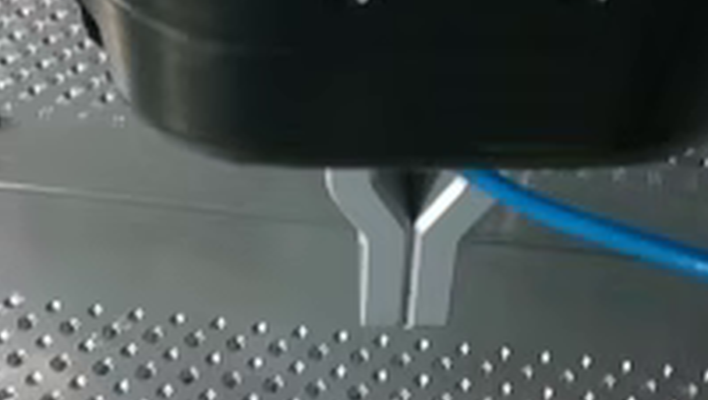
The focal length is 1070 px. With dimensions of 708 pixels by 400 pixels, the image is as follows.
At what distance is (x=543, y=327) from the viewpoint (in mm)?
536

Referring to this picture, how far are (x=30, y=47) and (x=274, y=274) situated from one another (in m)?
0.208

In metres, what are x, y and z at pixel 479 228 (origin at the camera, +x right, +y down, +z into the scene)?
(0.067, 0.015, 0.575)

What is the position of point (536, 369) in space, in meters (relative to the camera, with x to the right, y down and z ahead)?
(0.088, 0.083, 0.521)

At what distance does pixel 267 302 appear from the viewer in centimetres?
52.9

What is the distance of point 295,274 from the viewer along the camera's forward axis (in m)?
0.541

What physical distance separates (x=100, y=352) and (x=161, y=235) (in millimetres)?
73

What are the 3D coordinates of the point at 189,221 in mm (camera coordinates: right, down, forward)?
(-85, 11, 555)

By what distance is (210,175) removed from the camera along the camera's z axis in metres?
0.576

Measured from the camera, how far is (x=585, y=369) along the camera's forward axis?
524mm

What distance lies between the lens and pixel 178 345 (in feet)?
1.668

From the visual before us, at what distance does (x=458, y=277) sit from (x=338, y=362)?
0.268 feet

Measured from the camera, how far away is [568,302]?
54.8 cm

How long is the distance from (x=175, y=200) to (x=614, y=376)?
0.786ft

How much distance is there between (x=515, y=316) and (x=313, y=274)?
104mm

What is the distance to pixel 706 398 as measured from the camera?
0.522 metres

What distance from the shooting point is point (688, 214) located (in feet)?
1.943

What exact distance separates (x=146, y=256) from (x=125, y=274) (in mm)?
15
